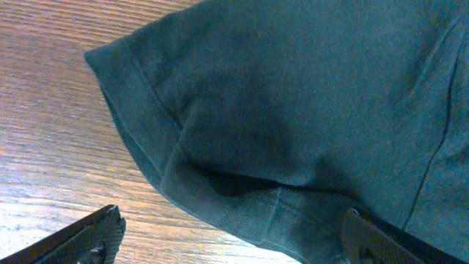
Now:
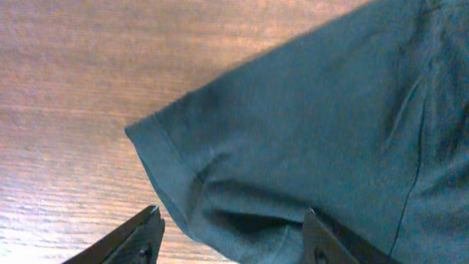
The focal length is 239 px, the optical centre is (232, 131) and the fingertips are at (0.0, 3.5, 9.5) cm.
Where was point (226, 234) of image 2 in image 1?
[204, 195]
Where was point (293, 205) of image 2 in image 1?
[291, 166]
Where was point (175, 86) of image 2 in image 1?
[154, 6]
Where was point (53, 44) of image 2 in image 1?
out of view
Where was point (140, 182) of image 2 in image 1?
[102, 123]
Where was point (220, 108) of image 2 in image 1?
[209, 37]
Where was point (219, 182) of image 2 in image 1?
[200, 128]
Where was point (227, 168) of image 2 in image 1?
[210, 110]
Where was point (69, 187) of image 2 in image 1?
[8, 124]
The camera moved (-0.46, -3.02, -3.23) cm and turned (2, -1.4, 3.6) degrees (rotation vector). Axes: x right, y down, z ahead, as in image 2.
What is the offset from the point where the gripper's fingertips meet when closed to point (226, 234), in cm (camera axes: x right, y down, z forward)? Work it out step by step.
Same point in image 1: (204, 195)
Lens distortion: small
Without the rotation = (204, 195) rotated by (-2, 1.4, -3.6) degrees = (214, 205)
Shift in y = 205 − 234 = -29 px
Pixels from centre = 205 − 131 = 74 px
Depth = (focal length × move down − pixels from centre × move ahead) / shift = (239 × (-3.02) − 74 × (-3.23)) / (-29) = (-721.78 − (-239.02)) / (-29) = -482.76 / (-29) = 16.6 cm
Right of the camera = (x − centre x) × depth / focal length = (226 − 232) × 16.6 / 239 = -0.4 cm
Down from the camera = (y − centre y) × depth / focal length = (234 − 131) × 16.6 / 239 = 7.2 cm
Offset = (right, down, depth) − fingertips = (-0.4, 7.2, 16.6) − (0.0, 3.5, 9.5) = (-0.4, 3.7, 7.1) cm
Would the fingertips close on that exact spot? no
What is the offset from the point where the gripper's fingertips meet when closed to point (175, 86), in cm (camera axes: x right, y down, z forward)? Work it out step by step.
Same point in image 1: (154, 6)
Lens distortion: small
Without the rotation = (154, 6) rotated by (-2, 1.4, -3.6) degrees = (154, 22)
Shift in y = 22 − 86 = -64 px
Pixels from centre = 22 − 131 = -109 px
Depth = (focal length × move down − pixels from centre × move ahead) / shift = (239 × (-3.02) − (-109) × (-3.23)) / (-64) = (-721.78 − 352.07) / (-64) = -1073.85 / (-64) = 16.8 cm
Right of the camera = (x − centre x) × depth / focal length = (175 − 232) × 16.8 / 239 = -4.0 cm
Down from the camera = (y − centre y) × depth / focal length = (86 − 131) × 16.8 / 239 = -3.2 cm
Offset = (right, down, depth) − fingertips = (-4.0, -3.2, 16.8) − (0.0, 3.5, 9.5) = (-4.0, -6.7, 7.3) cm
Would the fingertips close on that exact spot? no
